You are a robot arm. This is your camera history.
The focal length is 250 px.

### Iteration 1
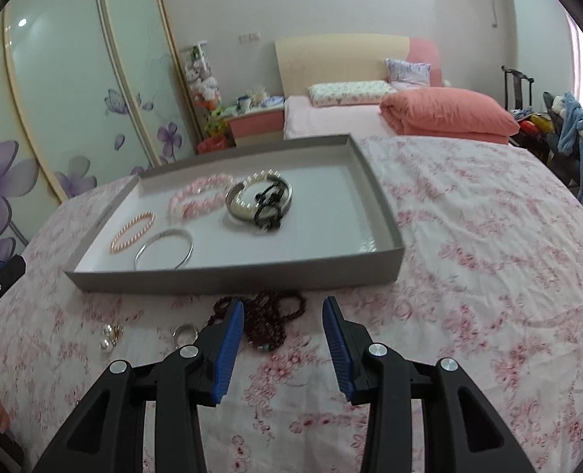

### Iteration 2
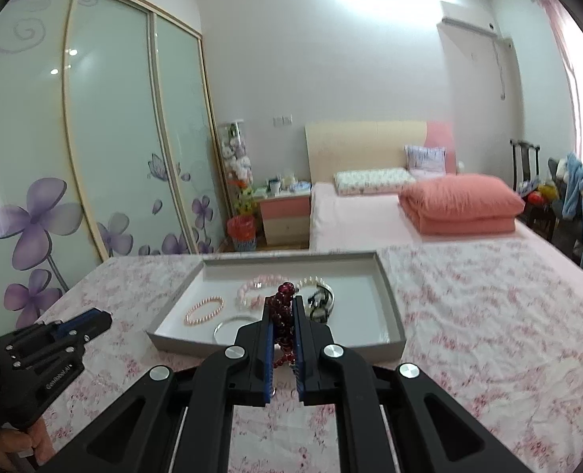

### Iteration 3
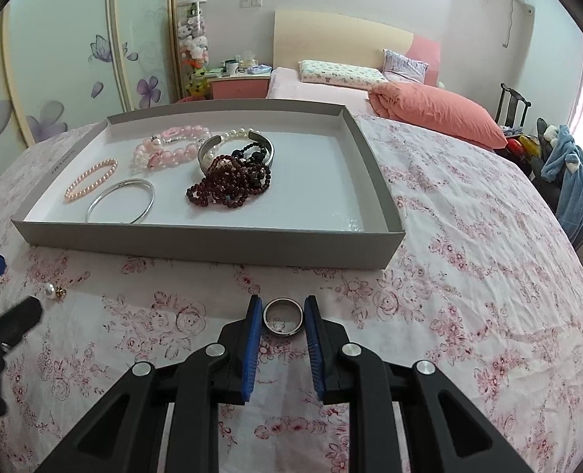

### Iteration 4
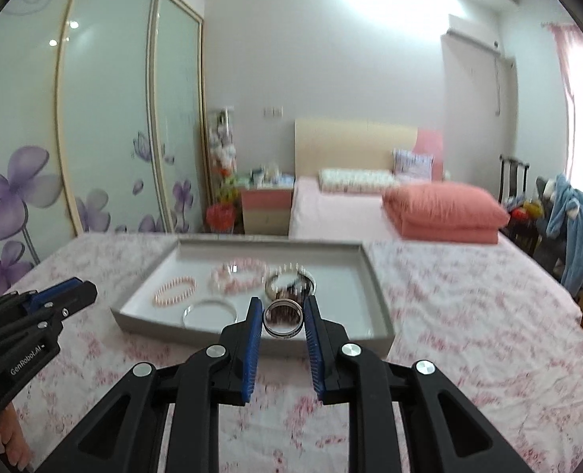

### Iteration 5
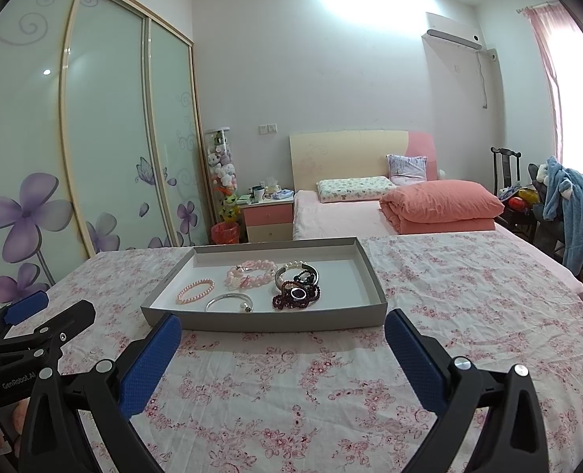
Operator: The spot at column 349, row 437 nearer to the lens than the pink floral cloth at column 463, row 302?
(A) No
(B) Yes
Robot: (B)
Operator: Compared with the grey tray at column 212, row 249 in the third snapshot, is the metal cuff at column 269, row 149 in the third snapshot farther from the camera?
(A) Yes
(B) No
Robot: (A)
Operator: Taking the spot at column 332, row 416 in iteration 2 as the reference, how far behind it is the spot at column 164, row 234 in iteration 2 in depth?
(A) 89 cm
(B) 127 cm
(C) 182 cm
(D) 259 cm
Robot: (B)
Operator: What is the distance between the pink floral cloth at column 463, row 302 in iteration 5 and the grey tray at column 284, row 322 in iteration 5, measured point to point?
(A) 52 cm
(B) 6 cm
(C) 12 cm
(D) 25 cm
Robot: (D)
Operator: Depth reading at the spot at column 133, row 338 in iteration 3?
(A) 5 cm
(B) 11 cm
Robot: (B)
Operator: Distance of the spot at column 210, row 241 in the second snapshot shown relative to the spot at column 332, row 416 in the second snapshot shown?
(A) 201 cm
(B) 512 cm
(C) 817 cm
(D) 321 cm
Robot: (A)
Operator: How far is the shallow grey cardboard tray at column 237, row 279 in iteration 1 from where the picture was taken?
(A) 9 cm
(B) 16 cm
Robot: (B)
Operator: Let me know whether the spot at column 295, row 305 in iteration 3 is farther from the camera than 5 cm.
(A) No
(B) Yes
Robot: (B)
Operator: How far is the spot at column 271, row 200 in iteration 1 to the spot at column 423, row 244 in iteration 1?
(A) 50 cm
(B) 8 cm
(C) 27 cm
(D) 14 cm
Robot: (D)
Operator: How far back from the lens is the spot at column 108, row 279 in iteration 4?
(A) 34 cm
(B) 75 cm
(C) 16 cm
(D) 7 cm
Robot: (A)
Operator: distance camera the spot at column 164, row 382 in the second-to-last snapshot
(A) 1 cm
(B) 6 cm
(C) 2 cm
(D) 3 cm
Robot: (B)
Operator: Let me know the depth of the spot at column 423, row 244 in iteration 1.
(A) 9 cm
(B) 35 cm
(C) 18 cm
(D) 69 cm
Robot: (C)
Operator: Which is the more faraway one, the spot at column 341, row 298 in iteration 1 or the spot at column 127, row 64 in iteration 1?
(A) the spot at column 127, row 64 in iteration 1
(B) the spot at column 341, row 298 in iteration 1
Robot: (A)
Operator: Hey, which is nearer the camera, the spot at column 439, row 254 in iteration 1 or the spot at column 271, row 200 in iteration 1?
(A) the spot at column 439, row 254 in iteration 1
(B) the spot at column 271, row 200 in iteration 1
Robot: (A)
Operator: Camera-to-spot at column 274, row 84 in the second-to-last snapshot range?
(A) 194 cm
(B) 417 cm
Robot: (A)
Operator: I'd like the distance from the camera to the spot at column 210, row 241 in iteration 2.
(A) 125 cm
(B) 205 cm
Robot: (B)
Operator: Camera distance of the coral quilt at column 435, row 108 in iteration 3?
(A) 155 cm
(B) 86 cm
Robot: (B)
